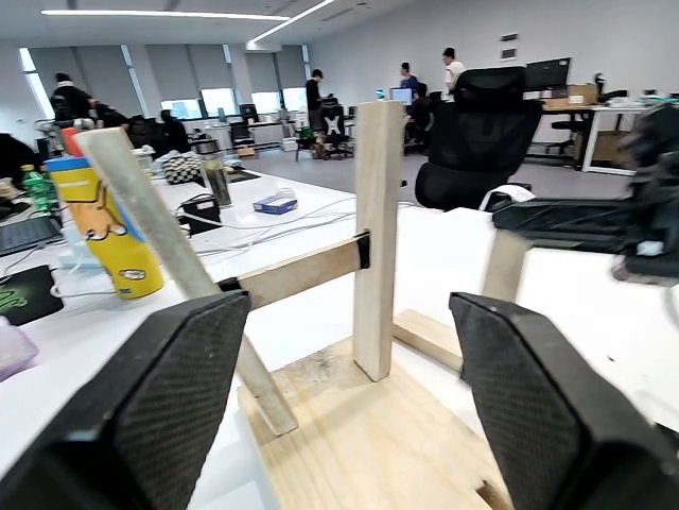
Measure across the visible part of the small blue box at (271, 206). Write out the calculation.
Physical size ≈ 12.0 cm
Edge pixels: (254, 206), (296, 206)
Size in pixels = 296 − 254 = 42 px
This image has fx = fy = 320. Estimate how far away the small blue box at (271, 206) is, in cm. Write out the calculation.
Distance = focal length × physical size / size in pixels = 320 × 12.0 / 42 = 91.4 cm
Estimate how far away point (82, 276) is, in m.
0.59
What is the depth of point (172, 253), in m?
0.17
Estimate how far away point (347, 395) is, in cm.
26.7
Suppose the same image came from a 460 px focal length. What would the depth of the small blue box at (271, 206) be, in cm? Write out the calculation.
Distance = focal length × physical size / size in pixels = 460 × 12.0 / 42 = 131.4 cm
